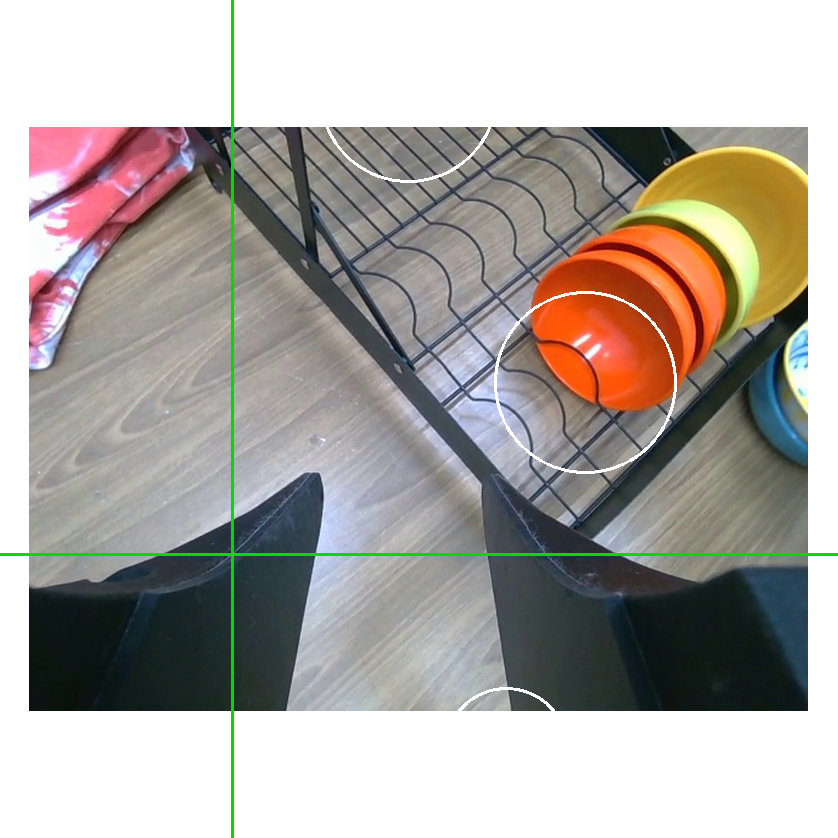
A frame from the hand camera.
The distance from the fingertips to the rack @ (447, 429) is 170 mm.
